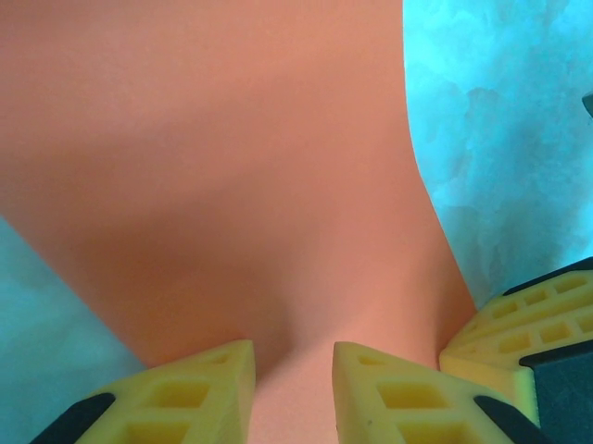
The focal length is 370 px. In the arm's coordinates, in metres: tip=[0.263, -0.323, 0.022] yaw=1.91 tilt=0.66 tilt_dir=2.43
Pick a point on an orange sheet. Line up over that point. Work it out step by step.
Orange sheet: at (208, 166)
Going straight down, the gripper lands at: (277, 345)
Offset right in the image: about -0.018 m
Offset up in the image: about 0.049 m
Image right, in the arm's axes = (cos(yaw), sin(yaw)) = (cos(1.91), sin(1.91)) = (-0.333, 0.943)
Image up, in the arm's axes = (-sin(yaw), cos(yaw)) = (-0.943, -0.333)
Move = offset right * image right + offset up * image up = -0.018 * (-0.333, 0.943) + 0.049 * (-0.943, -0.333) = (-0.040, -0.033) m
Goal = tip + move = (0.263, -0.323) + (-0.040, -0.033) = (0.223, -0.356) m
Length of the move = sqrt((-0.040)^2 + (-0.033)^2) = 0.052 m
Already lined up (within 0.02 m)? 0.052 >= 0.02, so no
